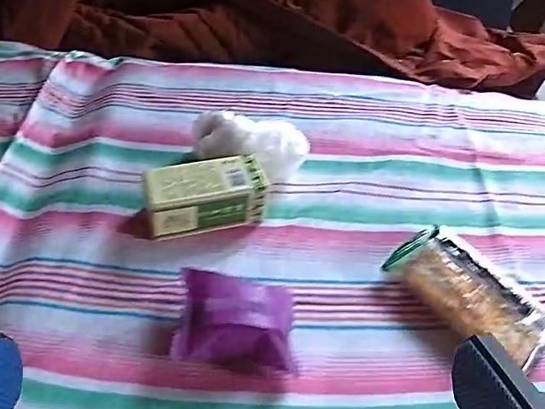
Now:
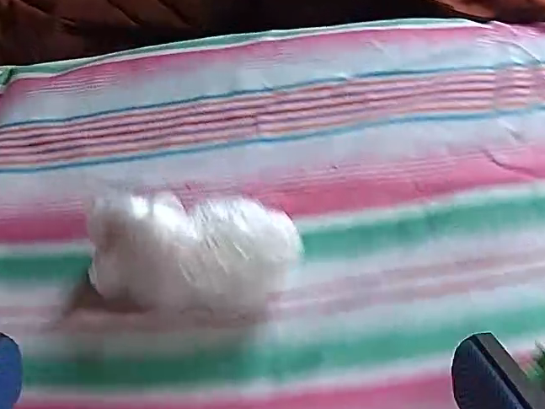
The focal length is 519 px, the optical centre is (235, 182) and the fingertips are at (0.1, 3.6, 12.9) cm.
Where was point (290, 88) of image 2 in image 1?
[304, 94]
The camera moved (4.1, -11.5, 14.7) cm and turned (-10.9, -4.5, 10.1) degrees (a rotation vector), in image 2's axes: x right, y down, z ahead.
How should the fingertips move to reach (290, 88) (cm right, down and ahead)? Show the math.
In image 1: (304, 94)
Lens distortion: small
Corrected for the turn = (304, 94) rotated by (10.9, 4.5, -10.1) degrees = (324, -29)
Disparity in y = -29 − 88 = -117 px
Pixels from centre = -29 − 182 = -211 px
Depth = (focal length × move down − pixels from centre × move ahead) ÷ disparity = (519 × (-11.5) − (-211) × 14.7) ÷ (-117) = (-5968.5 − (-3101.7)) ÷ (-117) = -2866.8 ÷ (-117) = 24.5 cm
Right of the camera = (x − centre x) × depth ÷ focal length = (290 − 235) × 24.5 ÷ 519 = 2.6 cm
Down from the camera = (y − centre y) × depth ÷ focal length = (88 − 182) × 24.5 ÷ 519 = -4.4 cm
From the fingertips = (right, down, depth) − fingertips = (2.6, -4.4, 24.5) − (0.1, 3.6, 12.9) = (2.5, -8.0, 11.6) cm
Between the fingers? no
